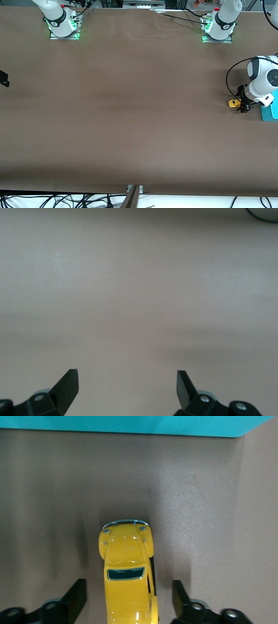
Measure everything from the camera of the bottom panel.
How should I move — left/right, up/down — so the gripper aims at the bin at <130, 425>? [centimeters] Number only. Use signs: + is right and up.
0.2, 14.3
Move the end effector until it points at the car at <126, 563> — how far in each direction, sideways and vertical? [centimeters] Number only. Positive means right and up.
0.0, 3.1
